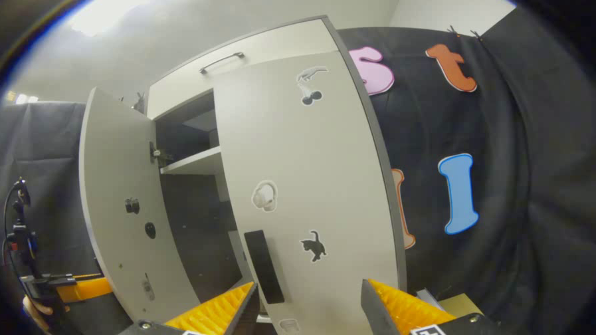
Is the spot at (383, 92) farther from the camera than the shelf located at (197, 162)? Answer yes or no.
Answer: Yes.
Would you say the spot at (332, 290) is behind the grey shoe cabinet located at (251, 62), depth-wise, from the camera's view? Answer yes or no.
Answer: No.
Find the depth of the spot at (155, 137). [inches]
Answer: 18.8
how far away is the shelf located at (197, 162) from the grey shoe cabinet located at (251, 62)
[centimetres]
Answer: 30.6
